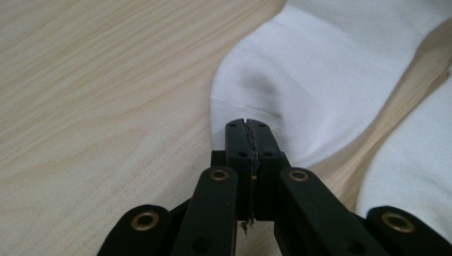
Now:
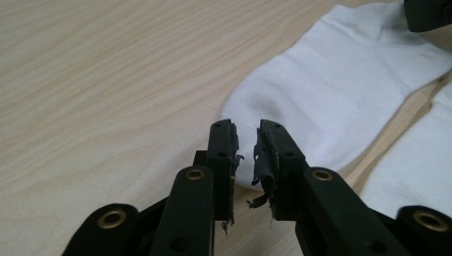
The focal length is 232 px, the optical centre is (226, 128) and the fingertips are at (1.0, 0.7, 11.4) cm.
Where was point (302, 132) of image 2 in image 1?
[301, 109]
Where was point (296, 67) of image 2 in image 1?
[288, 34]
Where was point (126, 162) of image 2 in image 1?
[110, 148]
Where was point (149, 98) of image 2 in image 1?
[135, 80]
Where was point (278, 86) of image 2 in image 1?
[271, 58]
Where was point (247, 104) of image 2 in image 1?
[237, 82]
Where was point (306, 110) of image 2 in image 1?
[304, 83]
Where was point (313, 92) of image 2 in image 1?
[309, 61]
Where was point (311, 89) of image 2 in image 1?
[307, 57]
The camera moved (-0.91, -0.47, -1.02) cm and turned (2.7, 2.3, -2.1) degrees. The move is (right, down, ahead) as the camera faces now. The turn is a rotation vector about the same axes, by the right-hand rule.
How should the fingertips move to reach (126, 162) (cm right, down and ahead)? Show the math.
Match in image 1: (110, 148)
Lens distortion: small
Corrected for the turn = (110, 148) rotated by (-2.7, -2.3, 2.1) degrees = (97, 155)
Parallax in x = 97 − 126 = -29 px
Pixels from centre = 97 − 226 = -129 px
Depth = (focal length × move right − pixels from centre × move ahead) / parallax = (232 × (-0.91) − (-129) × (-1.02)) / (-29) = (-211.12 − 131.58) / (-29) = -342.7 / (-29) = 11.8 cm
Right of the camera = (x − centre x) × depth / focal length = (126 − 226) × 11.8 / 232 = -5.1 cm
Down from the camera = (y − centre y) × depth / focal length = (162 − 128) × 11.8 / 232 = 1.7 cm
From the fingertips = (right, down, depth) − fingertips = (-5.1, 1.7, 11.8) − (1.0, 0.7, 11.4) = (-6.1, 1.0, 0.4) cm
Between the fingers? no
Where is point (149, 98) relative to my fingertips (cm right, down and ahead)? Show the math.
Match in image 1: (135, 80)
Lens distortion: small
Corrected for the turn = (135, 80) rotated by (-2.7, -2.3, 2.1) degrees = (127, 87)
Parallax in x = 127 − 149 = -22 px
Pixels from centre = 127 − 226 = -99 px
Depth = (focal length × move right − pixels from centre × move ahead) / parallax = (232 × (-0.91) − (-99) × (-1.02)) / (-22) = (-211.12 − 100.98) / (-22) = -312.1 / (-22) = 14.2 cm
Right of the camera = (x − centre x) × depth / focal length = (149 − 226) × 14.2 / 232 = -4.7 cm
Down from the camera = (y − centre y) × depth / focal length = (98 − 128) × 14.2 / 232 = -1.8 cm
From the fingertips = (right, down, depth) − fingertips = (-4.7, -1.8, 14.2) − (1.0, 0.7, 11.4) = (-5.7, -2.5, 2.8) cm
Between the fingers? no
